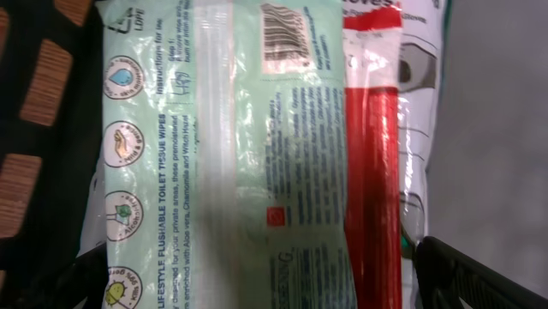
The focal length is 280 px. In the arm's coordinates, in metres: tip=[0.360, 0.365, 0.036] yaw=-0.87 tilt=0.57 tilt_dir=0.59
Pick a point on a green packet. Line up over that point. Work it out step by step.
Green packet: at (225, 142)
Spot straight below the gripper: (272, 253)
Error right in the image ≈ -0.015 m
Error up in the image ≈ 0.035 m
Image right, in the arm's axes = (cos(yaw), sin(yaw)) = (cos(-0.87), sin(-0.87)) = (0.645, -0.764)
Image up, in the arm's axes = (-sin(yaw), cos(yaw)) = (0.764, 0.645)
Move = error right * image right + error up * image up = -0.015 * (0.645, -0.764) + 0.035 * (0.764, 0.645) = (0.017, 0.034) m
Goal = tip + move = (0.360, 0.365) + (0.017, 0.034) = (0.377, 0.399) m
Distance to move = sqrt(0.017^2 + 0.034^2) = 0.038 m
Already lined up (within 0.02 m)? 0.038 >= 0.02, so no
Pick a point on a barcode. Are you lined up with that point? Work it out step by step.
Barcode: at (286, 48)
Spot straight below the gripper: (272, 253)
Error right in the image ≈ 0.002 m
Error up in the image ≈ 0.064 m
Image right, in the arm's axes = (cos(yaw), sin(yaw)) = (cos(-0.87), sin(-0.87)) = (0.645, -0.764)
Image up, in the arm's axes = (-sin(yaw), cos(yaw)) = (0.764, 0.645)
Move = error right * image right + error up * image up = 0.002 * (0.645, -0.764) + 0.064 * (0.764, 0.645) = (0.050, 0.040) m
Goal = tip + move = (0.360, 0.365) + (0.050, 0.040) = (0.410, 0.405) m
Distance to move = sqrt(0.050^2 + 0.040^2) = 0.064 m
Lined up (within 0.02 m)? 0.064 >= 0.02, so no
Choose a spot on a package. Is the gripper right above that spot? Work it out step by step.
Package: at (423, 13)
Spot straight below the gripper: (272, 253)
Error right in the image ≈ 0.058 m
Error up in the image ≈ 0.091 m
Image right, in the arm's axes = (cos(yaw), sin(yaw)) = (cos(-0.87), sin(-0.87)) = (0.645, -0.764)
Image up, in the arm's axes = (-sin(yaw), cos(yaw)) = (0.764, 0.645)
Move = error right * image right + error up * image up = 0.058 * (0.645, -0.764) + 0.091 * (0.764, 0.645) = (0.107, 0.014) m
Goal = tip + move = (0.360, 0.365) + (0.107, 0.014) = (0.467, 0.379) m
Distance to move = sqrt(0.107^2 + 0.014^2) = 0.108 m
Lined up (within 0.02 m)? 0.108 >= 0.02, so no
